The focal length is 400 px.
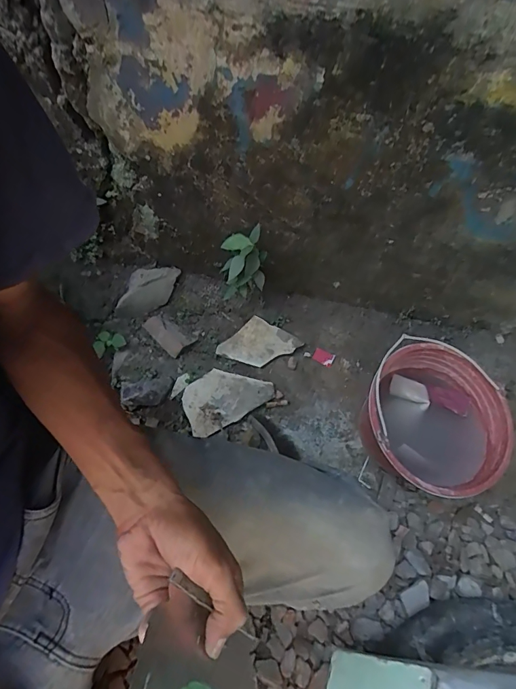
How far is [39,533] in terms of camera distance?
0.387 m

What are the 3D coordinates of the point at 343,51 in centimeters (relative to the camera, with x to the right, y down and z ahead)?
(10.7, -36.7, 50.2)

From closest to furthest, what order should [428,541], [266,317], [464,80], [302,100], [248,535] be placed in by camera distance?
[248,535]
[464,80]
[302,100]
[428,541]
[266,317]

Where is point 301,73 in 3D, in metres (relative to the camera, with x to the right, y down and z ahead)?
(0.058, -0.361, 0.534)

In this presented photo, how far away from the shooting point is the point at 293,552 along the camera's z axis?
1.455 feet

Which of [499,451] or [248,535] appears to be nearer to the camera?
[248,535]

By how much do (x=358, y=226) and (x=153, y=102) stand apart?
0.392m

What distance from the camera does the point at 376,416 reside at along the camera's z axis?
0.643 m

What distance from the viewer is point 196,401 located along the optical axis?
0.803 metres

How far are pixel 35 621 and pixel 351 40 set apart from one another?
742 millimetres

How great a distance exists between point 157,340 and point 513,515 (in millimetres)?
764

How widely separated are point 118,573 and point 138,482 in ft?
0.516

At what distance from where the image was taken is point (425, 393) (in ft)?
2.417

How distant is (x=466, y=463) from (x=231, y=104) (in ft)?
2.237

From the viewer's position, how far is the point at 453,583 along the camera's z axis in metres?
0.666

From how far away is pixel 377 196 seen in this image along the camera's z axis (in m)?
0.674

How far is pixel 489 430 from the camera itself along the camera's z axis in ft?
2.283

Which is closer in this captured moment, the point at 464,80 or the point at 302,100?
the point at 464,80

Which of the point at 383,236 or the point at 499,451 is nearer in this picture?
the point at 499,451

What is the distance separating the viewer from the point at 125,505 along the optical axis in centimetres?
33.5

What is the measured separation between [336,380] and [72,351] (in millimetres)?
573

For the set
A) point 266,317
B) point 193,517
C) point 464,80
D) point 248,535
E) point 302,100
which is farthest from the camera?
point 266,317

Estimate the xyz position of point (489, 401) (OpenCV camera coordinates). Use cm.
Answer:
(40.5, 9.9, 70.0)
